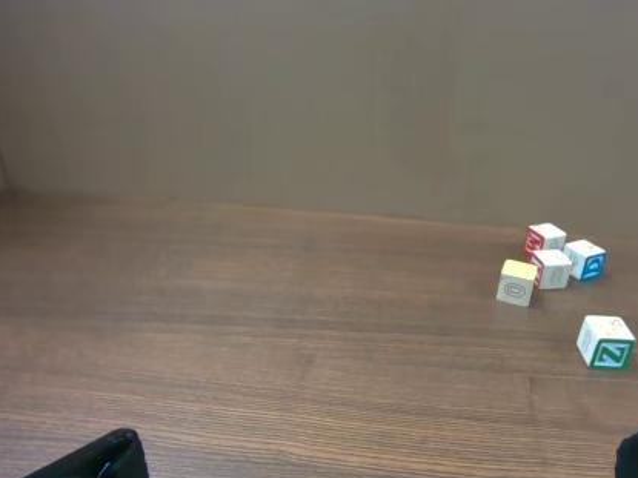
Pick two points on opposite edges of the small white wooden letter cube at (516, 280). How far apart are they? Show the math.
Physical size: about 4.0 cm
Endpoints: (511, 303), (521, 261)
Size in pixels = sqrt((521 - 511)^2 + (303 - 261)^2) = 43 px
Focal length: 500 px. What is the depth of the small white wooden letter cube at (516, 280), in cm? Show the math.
Distance from the camera = focal length * physical size / size in pixels = 500 * 4.0 / 43 = 46.5 cm
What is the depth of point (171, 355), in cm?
37.2
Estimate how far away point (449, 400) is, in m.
0.35
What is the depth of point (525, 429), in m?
0.33
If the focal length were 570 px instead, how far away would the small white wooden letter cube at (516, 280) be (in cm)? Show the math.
Distance from the camera = focal length * physical size / size in pixels = 570 * 4.0 / 43 = 53.0 cm
